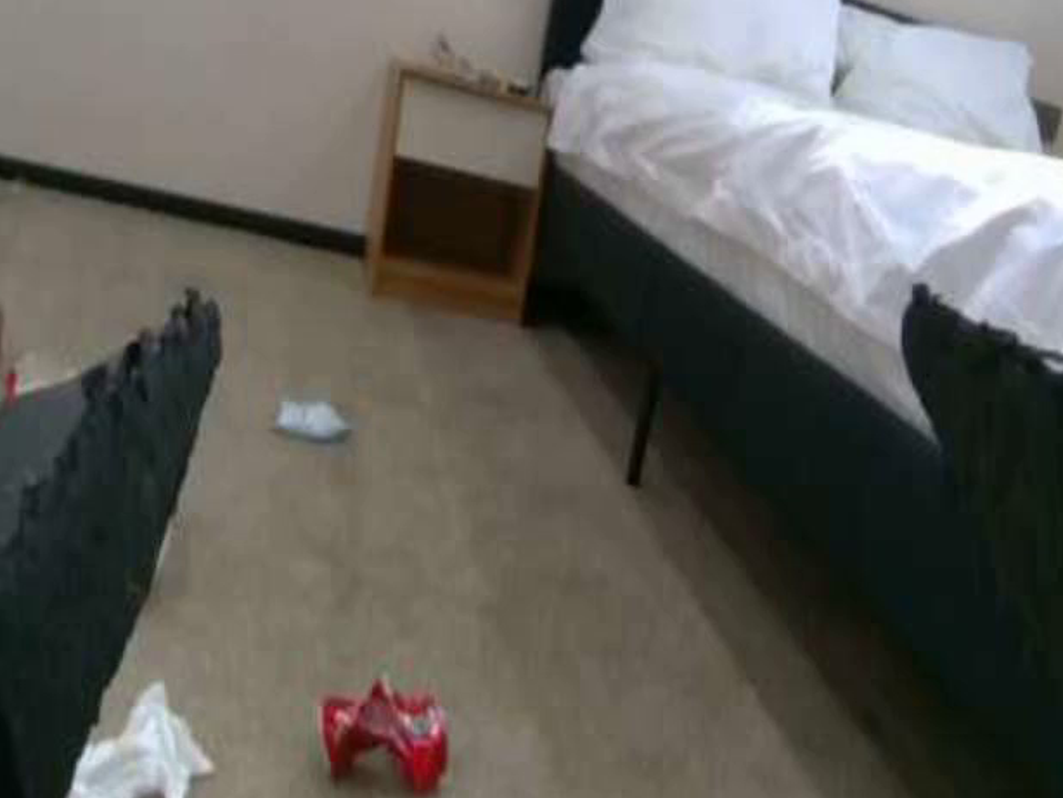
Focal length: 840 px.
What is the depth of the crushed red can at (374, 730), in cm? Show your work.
Physical size ≈ 12.1 cm
Edges: (320, 721), (446, 742)
Size in the image = √((446 - 320)² + (742 - 721)²) = 128 px
Depth = focal length · physical size / size in the image = 840 · 12.1 / 128 = 79.4 cm
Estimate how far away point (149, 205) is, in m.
2.266
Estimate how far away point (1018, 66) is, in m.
2.573
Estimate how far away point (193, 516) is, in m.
1.108
